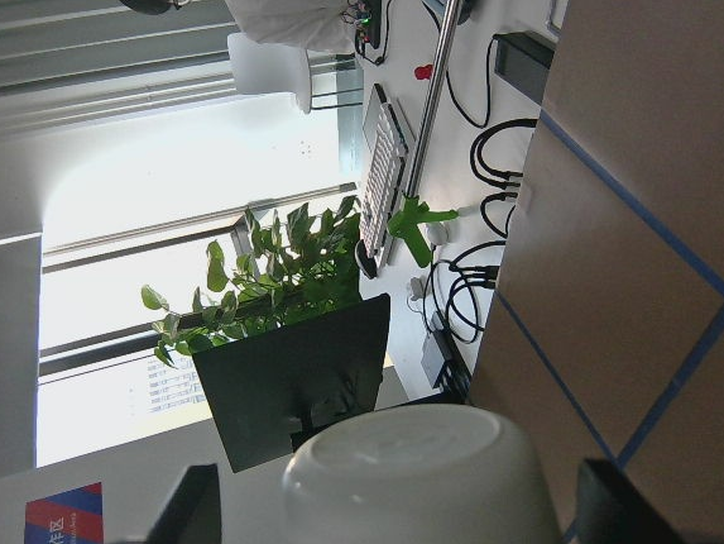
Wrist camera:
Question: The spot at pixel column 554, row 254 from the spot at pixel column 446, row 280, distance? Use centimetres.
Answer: 47.7

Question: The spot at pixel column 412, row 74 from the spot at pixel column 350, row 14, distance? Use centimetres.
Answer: 23.7

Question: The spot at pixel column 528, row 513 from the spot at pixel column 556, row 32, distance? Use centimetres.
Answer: 58.7

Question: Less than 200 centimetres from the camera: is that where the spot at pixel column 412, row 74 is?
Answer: Yes

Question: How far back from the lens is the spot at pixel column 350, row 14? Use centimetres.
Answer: 111.7

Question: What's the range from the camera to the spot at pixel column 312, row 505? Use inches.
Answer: 4.9

